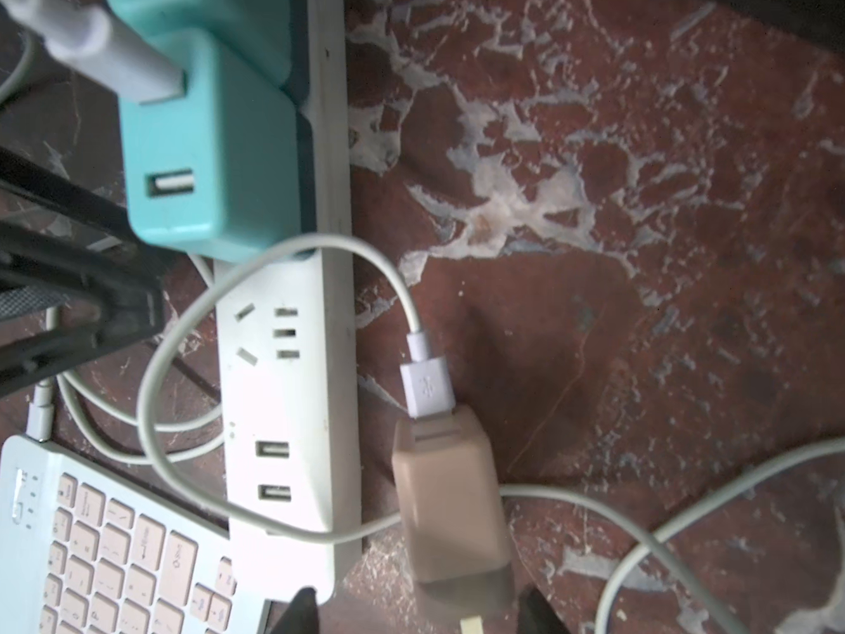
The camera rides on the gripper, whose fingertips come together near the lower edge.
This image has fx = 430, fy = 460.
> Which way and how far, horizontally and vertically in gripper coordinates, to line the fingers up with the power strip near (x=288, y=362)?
Left 42mm, up 26mm.
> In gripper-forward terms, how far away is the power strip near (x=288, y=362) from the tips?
Roughly 63mm.
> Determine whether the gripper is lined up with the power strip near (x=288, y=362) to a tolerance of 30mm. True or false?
False
